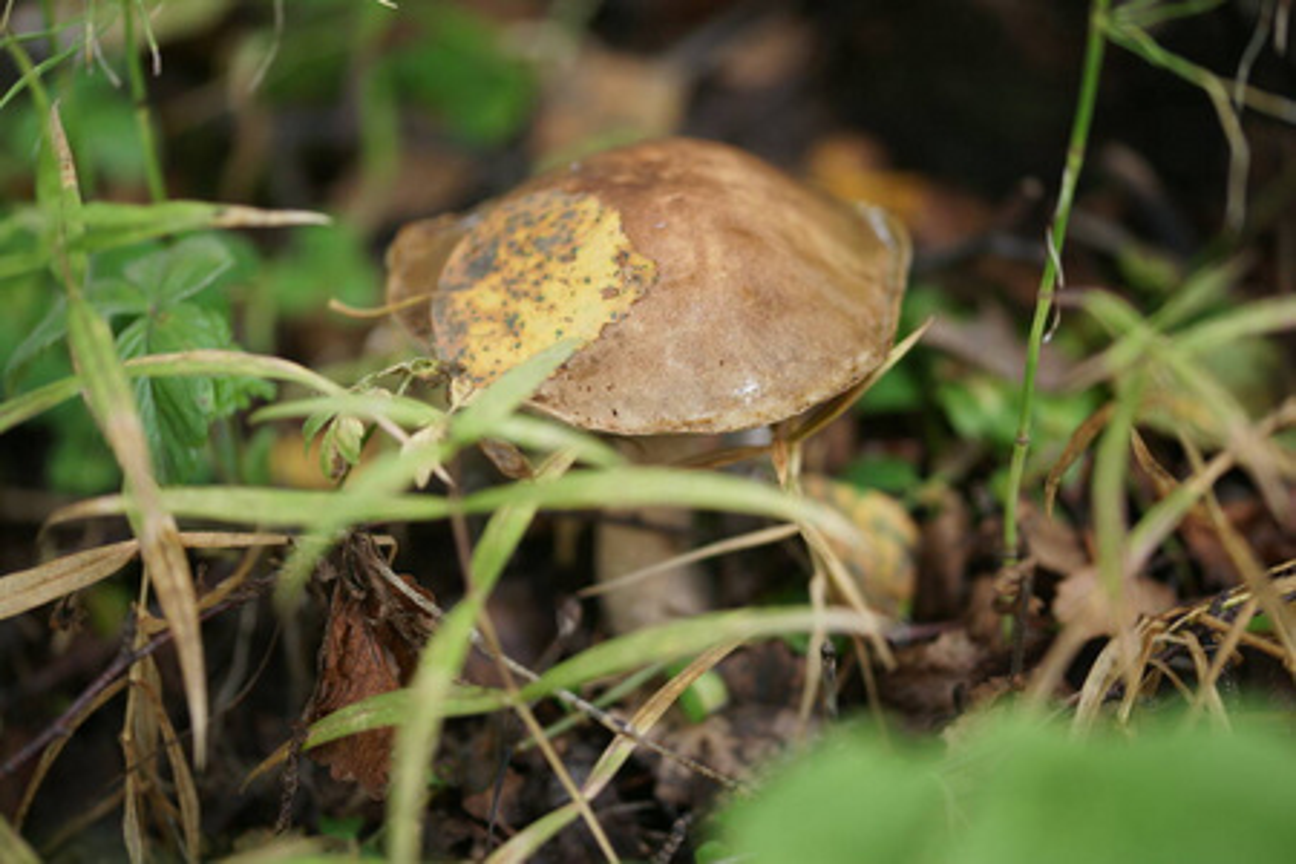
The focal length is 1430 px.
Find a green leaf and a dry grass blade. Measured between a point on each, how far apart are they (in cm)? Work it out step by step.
Green leaf: pixel (182, 396), depth ≈ 25.9 cm
Dry grass blade: pixel (131, 450), depth ≈ 20.1 cm
Difference across the image ≈ 1.5 cm
Depth difference = 25.9 - 20.1 = 5.8 cm
Straight-line distance = √(difference across the image² + depth difference²) = √(1.5² + 5.8²) = 6.0 cm
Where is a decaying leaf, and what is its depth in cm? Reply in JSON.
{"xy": [364, 663], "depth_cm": 23.9}
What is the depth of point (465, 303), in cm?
26.4
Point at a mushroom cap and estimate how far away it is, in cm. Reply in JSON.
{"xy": [660, 289], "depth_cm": 25.0}
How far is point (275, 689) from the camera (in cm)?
29.4
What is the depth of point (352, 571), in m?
0.24
